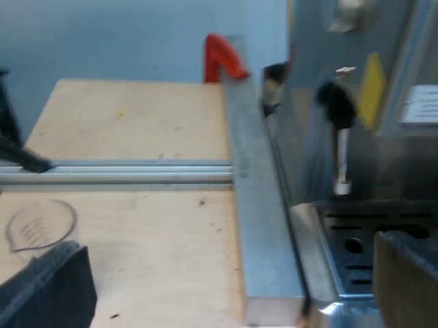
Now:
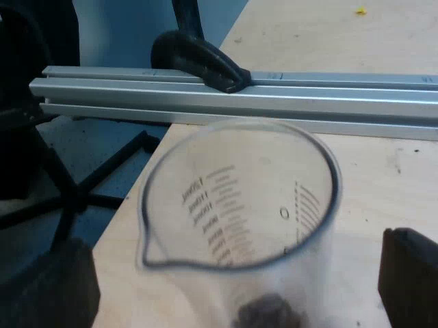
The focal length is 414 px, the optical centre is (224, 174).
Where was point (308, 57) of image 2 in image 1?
[89, 144]
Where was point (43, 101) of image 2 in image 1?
out of view
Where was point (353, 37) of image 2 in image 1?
[116, 131]
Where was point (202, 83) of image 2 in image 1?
[22, 166]
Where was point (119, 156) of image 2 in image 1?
out of view
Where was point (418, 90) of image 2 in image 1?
[142, 167]
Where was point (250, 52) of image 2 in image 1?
[51, 142]
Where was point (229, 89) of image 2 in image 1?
[39, 170]
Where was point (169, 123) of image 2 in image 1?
[1, 191]
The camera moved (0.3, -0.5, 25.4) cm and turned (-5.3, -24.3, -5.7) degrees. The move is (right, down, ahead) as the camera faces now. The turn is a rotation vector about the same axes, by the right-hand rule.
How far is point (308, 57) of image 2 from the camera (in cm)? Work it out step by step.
Same point in image 1: (89, 144)
Lens distortion: small
Without the rotation = (89, 144) rotated by (5.3, 24.3, 5.7) degrees = (274, 102)
Shift in y = 102 − 57 = 45 px
Pixels from centre = 102 − 174 = -72 px
Depth = (focal length × move down − pixels from centre × move ahead) / shift = (414 × (-0.5) − (-72) × 25.4) / 45 = (-207 − (-1828.8)) / 45 = 1621.8 / 45 = 36.0 cm
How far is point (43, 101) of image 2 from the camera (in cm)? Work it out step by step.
Same point in image 1: out of view, so can't triangulate
Depth by eye ≈ 35.0 cm
